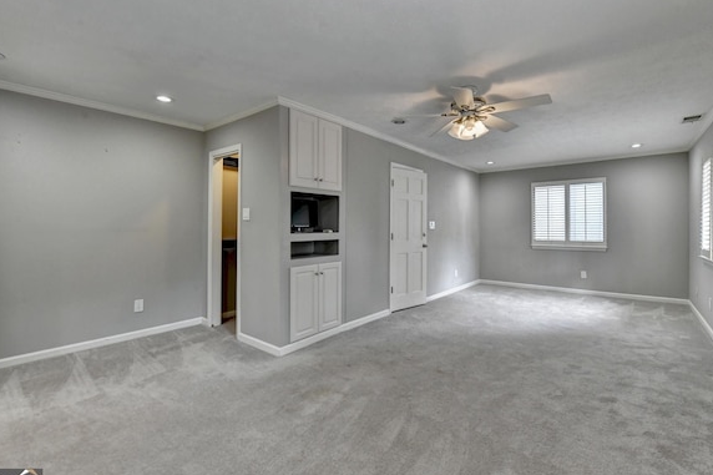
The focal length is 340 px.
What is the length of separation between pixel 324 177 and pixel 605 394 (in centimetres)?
312

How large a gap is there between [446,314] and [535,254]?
2963mm

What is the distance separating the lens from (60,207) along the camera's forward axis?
335 cm

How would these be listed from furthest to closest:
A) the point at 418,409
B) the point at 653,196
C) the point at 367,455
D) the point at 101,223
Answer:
the point at 653,196 → the point at 101,223 → the point at 418,409 → the point at 367,455

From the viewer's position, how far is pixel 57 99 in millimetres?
3269

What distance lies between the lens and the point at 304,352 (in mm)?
3474

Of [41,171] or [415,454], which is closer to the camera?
[415,454]

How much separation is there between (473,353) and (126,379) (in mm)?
3072

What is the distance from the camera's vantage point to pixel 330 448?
1.99 meters

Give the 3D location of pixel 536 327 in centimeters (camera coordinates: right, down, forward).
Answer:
(222, 110, 423)

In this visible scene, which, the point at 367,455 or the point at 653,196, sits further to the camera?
the point at 653,196

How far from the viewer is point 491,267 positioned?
23.8ft

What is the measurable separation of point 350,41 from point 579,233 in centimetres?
581

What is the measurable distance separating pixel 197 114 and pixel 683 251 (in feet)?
23.8

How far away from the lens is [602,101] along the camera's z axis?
3.30 meters

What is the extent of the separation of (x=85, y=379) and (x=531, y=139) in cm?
555

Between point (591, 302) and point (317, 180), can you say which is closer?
point (317, 180)

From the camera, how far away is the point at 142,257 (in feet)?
12.8

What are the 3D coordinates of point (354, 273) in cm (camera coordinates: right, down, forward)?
(-2, 44, 426)

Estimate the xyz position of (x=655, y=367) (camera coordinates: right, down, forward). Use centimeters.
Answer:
(266, 115, 305)

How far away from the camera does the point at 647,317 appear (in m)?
4.65

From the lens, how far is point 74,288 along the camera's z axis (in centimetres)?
345

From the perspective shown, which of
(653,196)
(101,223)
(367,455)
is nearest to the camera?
(367,455)
